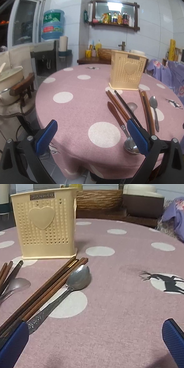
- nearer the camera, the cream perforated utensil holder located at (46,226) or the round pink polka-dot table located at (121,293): the round pink polka-dot table
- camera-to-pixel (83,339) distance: 17.6 cm
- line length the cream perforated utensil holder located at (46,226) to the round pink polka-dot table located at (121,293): 21.1 cm
